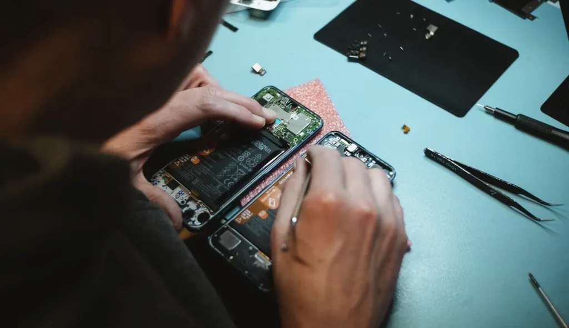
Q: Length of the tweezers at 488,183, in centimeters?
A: 13.1 cm
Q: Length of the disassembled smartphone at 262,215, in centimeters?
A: 14.3 cm
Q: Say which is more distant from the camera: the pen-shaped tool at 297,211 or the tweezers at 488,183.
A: The tweezers
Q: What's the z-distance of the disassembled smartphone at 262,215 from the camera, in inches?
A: 18.3 in
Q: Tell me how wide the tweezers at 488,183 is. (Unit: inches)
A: 0.6 in
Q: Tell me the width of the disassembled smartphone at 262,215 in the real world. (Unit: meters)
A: 0.075 m
